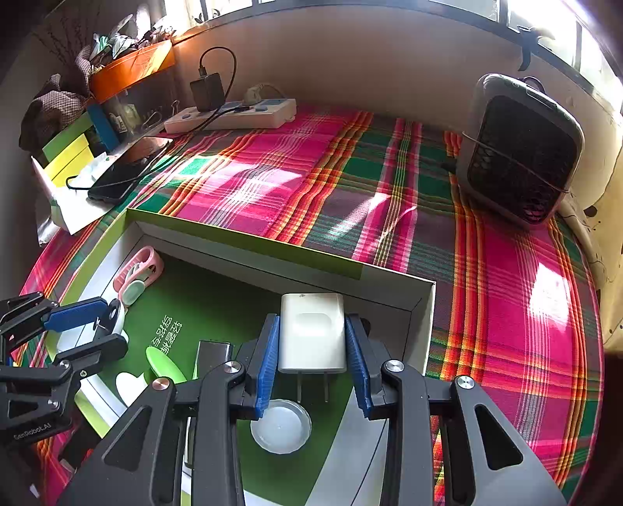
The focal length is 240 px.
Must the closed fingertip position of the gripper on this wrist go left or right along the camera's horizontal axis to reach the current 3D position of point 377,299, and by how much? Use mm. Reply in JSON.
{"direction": "right", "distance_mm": 38}

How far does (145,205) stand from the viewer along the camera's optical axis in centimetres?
21.7

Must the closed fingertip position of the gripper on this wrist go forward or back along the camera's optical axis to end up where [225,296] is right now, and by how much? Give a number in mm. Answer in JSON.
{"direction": "forward", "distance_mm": 19}

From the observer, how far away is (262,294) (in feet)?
0.485

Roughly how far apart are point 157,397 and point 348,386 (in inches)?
3.63

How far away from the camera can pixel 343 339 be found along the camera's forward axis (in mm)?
108

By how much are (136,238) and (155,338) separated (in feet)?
0.352

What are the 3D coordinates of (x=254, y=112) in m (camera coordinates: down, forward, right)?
(-0.215, 0.291, -0.080)

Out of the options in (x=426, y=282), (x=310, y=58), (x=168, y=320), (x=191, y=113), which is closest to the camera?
(x=426, y=282)

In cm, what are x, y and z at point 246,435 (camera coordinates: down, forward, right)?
(9.2, 9.9, -3.4)

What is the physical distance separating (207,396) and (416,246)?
0.162m

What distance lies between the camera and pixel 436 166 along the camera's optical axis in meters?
0.231

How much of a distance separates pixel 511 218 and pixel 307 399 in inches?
9.25

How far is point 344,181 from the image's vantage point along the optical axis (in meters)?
0.216

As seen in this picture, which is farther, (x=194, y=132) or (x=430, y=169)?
(x=194, y=132)

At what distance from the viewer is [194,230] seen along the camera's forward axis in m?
0.148

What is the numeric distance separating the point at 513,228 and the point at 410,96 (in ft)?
0.840

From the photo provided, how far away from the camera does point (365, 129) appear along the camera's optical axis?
28.8cm

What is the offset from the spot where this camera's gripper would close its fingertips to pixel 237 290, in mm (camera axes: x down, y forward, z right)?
(-18, 22, -48)

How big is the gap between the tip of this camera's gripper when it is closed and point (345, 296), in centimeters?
2.8

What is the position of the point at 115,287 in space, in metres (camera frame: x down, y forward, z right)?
(0.021, 0.142, -0.153)

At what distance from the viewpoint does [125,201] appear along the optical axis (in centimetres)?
23.5

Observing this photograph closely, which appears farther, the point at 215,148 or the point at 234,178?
the point at 215,148

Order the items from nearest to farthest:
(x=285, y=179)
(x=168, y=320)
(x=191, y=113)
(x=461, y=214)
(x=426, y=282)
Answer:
(x=426, y=282), (x=168, y=320), (x=461, y=214), (x=285, y=179), (x=191, y=113)

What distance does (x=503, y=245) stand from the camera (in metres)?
0.162

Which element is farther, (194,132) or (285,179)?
(194,132)

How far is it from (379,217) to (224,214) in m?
0.131
